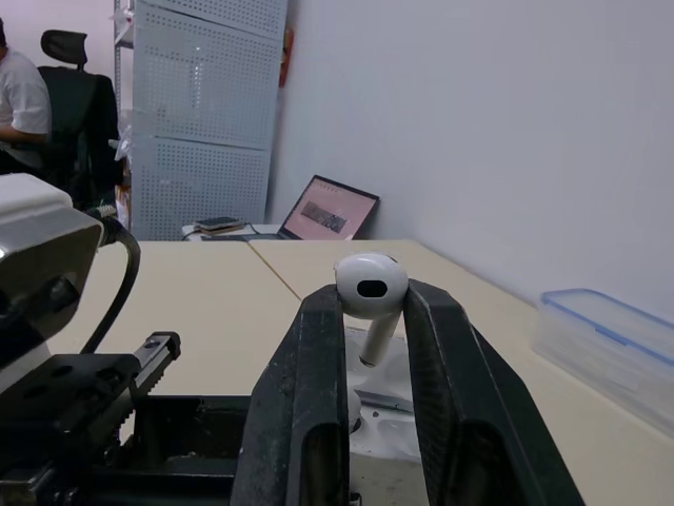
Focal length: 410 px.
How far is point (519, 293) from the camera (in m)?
0.71
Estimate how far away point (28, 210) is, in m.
0.11
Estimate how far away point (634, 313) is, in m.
0.52
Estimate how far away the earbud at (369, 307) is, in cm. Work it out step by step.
Physical size ≈ 1.3 cm
Opposite edges: (350, 314), (403, 297)
Size in the image = √((403 - 350)² + (314 - 297)²) = 56 px
Depth = focal length × physical size / size in the image = 410 × 1.3 / 56 = 9.5 cm
